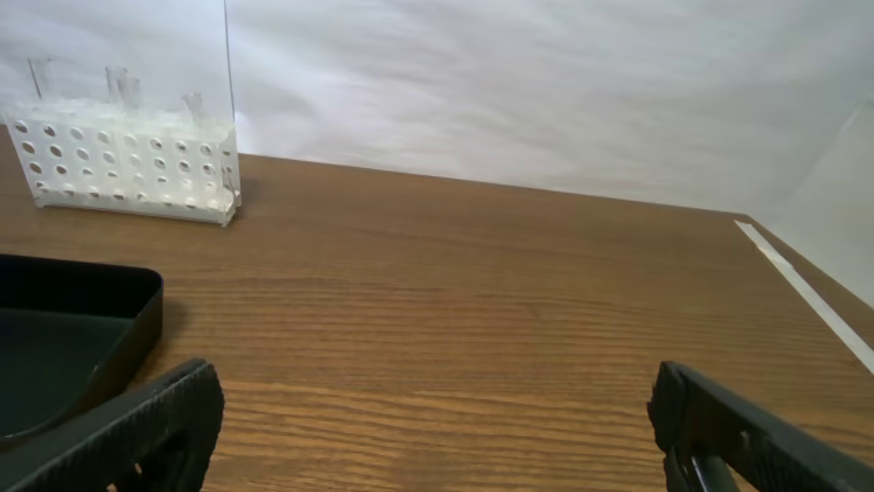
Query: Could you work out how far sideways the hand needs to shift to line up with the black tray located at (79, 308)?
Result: 262 mm left.
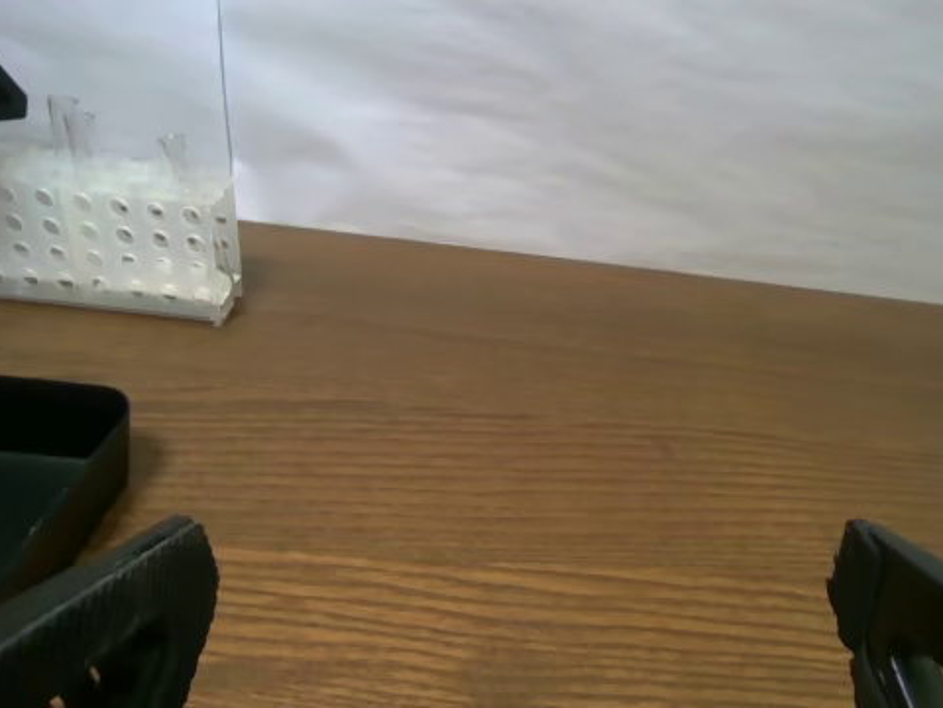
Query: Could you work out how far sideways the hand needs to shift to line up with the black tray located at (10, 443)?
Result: 261 mm left.
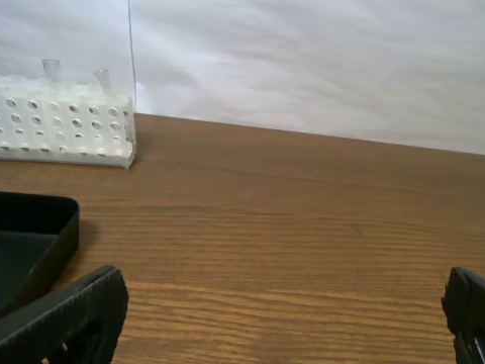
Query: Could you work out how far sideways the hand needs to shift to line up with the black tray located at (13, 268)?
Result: 243 mm left.
